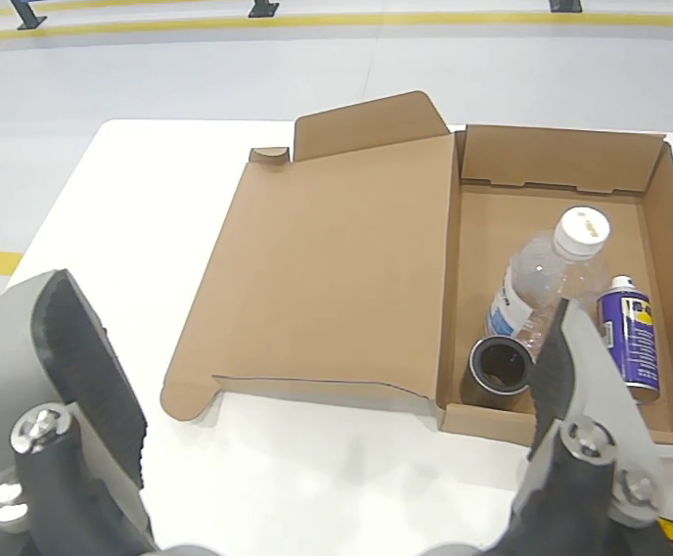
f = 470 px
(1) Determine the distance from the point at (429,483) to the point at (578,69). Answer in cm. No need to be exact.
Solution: 201 centimeters
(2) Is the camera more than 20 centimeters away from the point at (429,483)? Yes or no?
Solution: yes
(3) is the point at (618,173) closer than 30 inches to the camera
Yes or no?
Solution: yes
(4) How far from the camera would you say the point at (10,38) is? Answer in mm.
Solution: 2622 millimeters
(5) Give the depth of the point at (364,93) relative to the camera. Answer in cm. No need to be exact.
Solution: 193 centimeters
